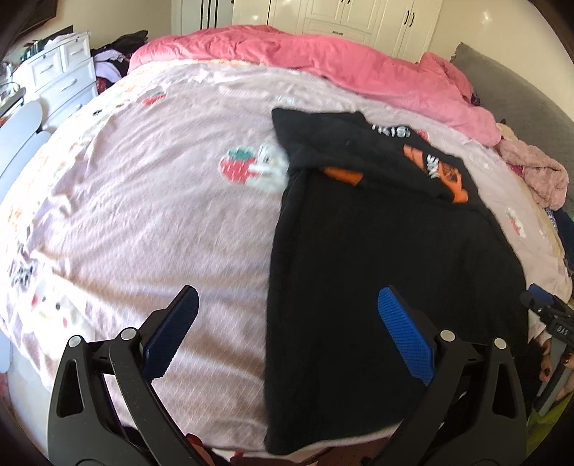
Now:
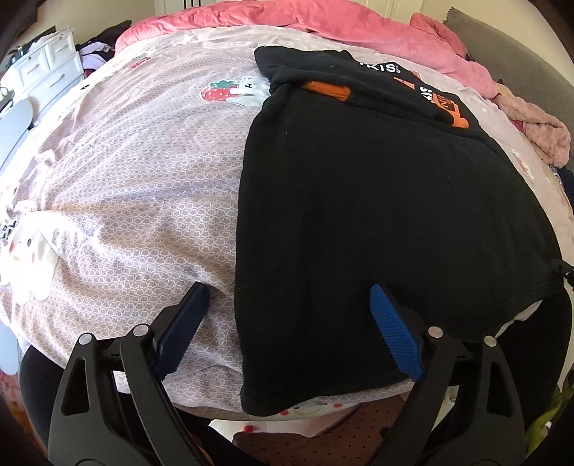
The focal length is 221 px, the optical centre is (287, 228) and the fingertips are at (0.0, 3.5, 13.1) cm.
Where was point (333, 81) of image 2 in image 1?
[348, 167]
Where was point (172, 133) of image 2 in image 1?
[197, 224]
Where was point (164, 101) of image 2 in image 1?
[183, 170]
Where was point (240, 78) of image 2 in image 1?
[258, 147]
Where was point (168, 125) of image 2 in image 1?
[192, 212]
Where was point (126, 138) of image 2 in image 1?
[149, 216]
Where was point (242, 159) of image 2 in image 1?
[265, 267]
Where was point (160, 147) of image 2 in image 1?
[188, 240]
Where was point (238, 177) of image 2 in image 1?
[262, 287]
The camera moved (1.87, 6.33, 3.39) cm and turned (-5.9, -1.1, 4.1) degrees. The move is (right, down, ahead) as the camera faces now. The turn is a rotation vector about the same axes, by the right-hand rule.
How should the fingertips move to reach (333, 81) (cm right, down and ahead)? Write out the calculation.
In image 1: (348, 167)
Lens distortion: too large to triangulate
Depth by eye ~ 20.4 cm
Right of the camera ~ 5.2 cm
Down from the camera ~ -16.5 cm
From the fingertips = (right, down, depth) - fingertips = (5.2, -16.5, 20.4) - (0.0, 3.5, 13.1) = (5.2, -20.0, 7.3) cm
Between the fingers? no
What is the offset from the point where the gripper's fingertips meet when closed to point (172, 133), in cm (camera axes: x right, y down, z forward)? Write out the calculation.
In image 1: (197, 224)
Lens distortion: too large to triangulate
Depth by eye ~ 15.9 cm
Right of the camera ~ -9.9 cm
Down from the camera ~ -8.1 cm
From the fingertips = (right, down, depth) - fingertips = (-9.9, -8.1, 15.9) - (0.0, 3.5, 13.1) = (-9.9, -11.6, 2.8) cm
Between the fingers? no
